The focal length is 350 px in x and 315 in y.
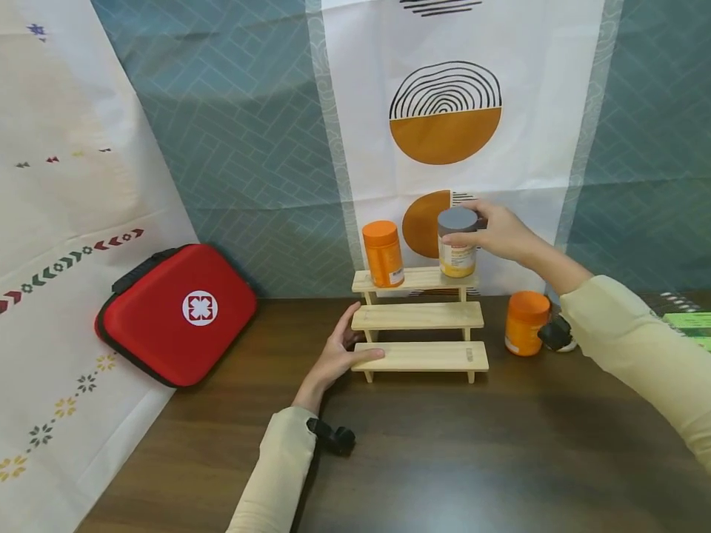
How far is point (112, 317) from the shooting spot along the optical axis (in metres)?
0.509

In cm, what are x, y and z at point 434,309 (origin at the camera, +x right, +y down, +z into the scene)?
(12.3, 7.5, 54.2)

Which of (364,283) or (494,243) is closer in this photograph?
(494,243)

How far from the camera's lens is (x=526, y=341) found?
509 millimetres

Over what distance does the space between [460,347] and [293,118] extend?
1.424 ft

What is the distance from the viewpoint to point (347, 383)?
0.549 meters

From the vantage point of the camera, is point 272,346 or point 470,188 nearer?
point 470,188

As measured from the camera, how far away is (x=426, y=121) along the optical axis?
0.490m

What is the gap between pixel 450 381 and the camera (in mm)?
529

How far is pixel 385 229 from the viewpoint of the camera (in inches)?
19.64

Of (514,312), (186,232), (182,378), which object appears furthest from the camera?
(186,232)

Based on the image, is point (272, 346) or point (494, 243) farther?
point (272, 346)

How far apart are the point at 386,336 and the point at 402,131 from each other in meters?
0.369

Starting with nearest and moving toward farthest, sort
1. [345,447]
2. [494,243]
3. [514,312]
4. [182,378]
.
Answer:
[494,243], [345,447], [514,312], [182,378]

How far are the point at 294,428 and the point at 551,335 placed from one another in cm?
33.1

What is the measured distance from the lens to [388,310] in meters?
0.564

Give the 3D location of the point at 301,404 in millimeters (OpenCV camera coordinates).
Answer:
(-72, 207, 475)

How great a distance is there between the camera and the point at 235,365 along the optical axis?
2.069 feet

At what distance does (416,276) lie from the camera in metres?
0.561

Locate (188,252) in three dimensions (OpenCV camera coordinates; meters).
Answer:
(-0.291, -0.026, 0.620)

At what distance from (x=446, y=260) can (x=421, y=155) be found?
0.587 feet

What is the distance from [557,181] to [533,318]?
22.9 cm

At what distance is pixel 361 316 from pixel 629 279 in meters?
0.464
